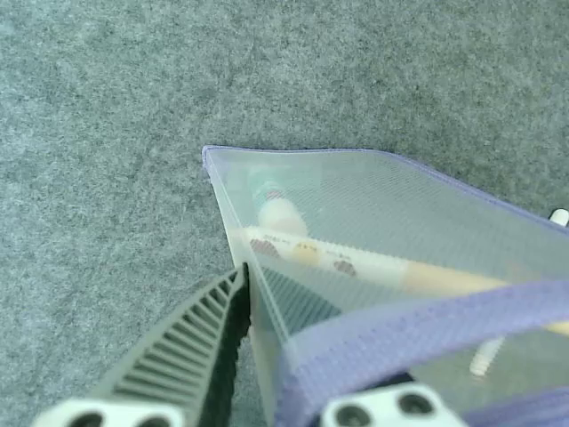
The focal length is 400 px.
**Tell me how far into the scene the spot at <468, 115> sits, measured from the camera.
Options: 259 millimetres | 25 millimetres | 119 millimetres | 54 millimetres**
259 millimetres

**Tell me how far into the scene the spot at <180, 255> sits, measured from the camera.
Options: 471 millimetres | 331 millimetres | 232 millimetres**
232 millimetres

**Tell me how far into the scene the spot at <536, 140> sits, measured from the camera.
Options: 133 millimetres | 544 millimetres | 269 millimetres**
269 millimetres

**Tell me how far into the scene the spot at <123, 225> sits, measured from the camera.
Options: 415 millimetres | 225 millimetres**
225 millimetres

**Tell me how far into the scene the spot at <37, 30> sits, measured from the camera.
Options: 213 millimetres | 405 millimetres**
213 millimetres

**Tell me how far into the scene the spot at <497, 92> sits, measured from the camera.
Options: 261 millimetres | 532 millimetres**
261 millimetres

